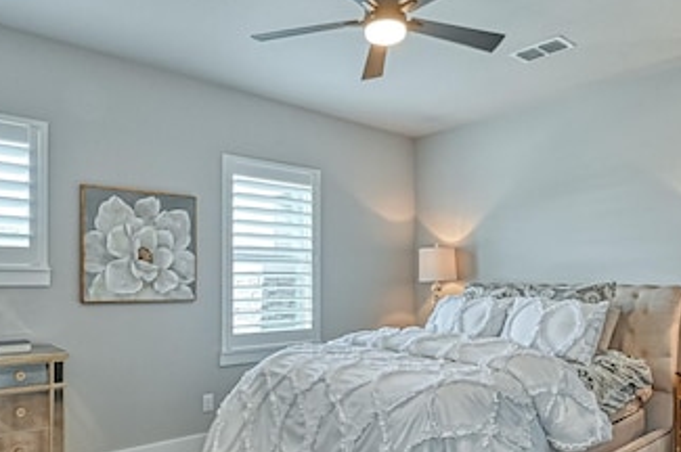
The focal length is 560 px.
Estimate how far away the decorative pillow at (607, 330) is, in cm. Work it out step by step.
Edges: (616, 303), (601, 352)
Physical size: about 33.5 cm
Size in pixels = sqrt((616 - 601)^2 + (352 - 303)^2) = 51 px
Depth = focal length * physical size / size in pixels = 560 * 33.5 / 51 = 367.8 cm
